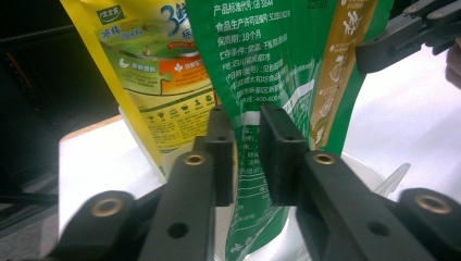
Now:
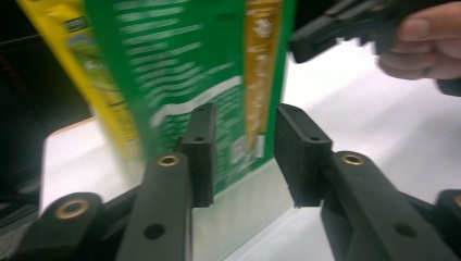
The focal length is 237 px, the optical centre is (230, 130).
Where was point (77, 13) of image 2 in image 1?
[112, 2]
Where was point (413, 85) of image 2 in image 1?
out of view
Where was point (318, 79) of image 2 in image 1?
hidden
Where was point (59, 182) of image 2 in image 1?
[76, 193]
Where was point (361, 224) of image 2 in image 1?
on the gripper
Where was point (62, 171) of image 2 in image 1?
[79, 180]
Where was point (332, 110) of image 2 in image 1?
[377, 119]
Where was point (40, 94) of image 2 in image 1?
[46, 91]
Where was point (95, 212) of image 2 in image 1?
on the gripper
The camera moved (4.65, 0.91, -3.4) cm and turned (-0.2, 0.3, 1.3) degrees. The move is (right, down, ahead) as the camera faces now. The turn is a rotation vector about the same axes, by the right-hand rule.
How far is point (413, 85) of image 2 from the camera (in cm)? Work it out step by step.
In image 1: out of view, so can't triangulate
Estimated depth ≈ 39.1 cm
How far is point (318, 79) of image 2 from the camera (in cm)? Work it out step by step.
In image 1: hidden, so can't triangulate
Estimated depth ≈ 45.1 cm
